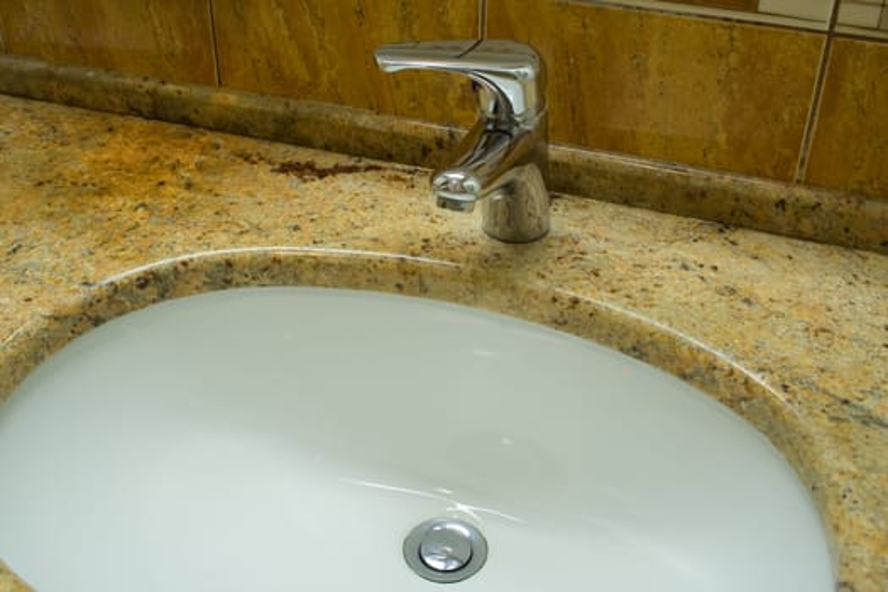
Q1. What would you say the width of the single-lever faucet handle is in inches? No need to be exact.
A1. 2 inches

Q2. To pick up the faucet base, how wide is it across?
[a] 1 inch
[b] 2 inches
A2. [b] 2 inches

Q3. Is the chrome drain cover's width bigger than 5 inches?
[a] Yes
[b] No
A3. [b] No

